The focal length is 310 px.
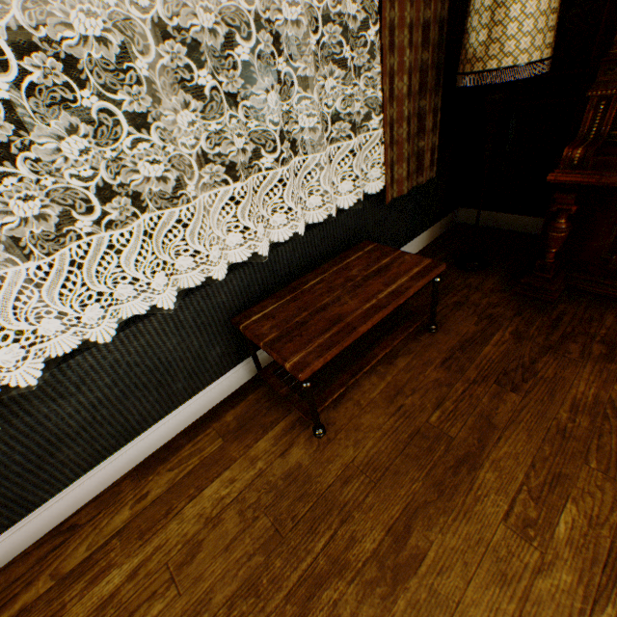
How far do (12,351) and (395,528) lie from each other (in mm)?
1947

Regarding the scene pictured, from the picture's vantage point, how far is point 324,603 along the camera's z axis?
46.3 inches

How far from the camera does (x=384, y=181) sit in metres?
2.56

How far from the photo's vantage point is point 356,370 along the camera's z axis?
6.14 feet

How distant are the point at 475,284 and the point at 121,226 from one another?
24.6 ft

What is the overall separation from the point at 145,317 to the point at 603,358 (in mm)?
2576

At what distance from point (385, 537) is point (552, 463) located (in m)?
0.85

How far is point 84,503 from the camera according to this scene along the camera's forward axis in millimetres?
1641

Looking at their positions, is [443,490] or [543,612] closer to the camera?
[543,612]

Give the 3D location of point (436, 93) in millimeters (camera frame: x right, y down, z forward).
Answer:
(948, -1592, 2289)

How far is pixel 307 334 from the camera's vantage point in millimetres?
1578

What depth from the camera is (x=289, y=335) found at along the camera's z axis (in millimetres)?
1595

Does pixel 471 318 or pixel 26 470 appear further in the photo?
pixel 471 318

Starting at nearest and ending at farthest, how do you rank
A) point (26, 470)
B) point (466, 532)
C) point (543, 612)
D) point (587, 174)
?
point (543, 612), point (466, 532), point (26, 470), point (587, 174)

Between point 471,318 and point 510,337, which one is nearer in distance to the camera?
point 510,337

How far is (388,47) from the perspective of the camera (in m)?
1.85

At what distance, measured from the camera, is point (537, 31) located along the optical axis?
5.53 ft

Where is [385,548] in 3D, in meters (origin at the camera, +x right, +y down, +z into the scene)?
(0.32, 0.99, 1.28)

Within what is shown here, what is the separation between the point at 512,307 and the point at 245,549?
2273mm

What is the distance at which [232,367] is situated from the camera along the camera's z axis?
6.64ft

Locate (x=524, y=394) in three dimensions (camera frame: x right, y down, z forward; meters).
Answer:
(1.20, 0.48, 1.71)

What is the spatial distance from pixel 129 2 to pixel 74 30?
23 centimetres

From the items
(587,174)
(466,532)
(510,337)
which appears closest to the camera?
(466,532)
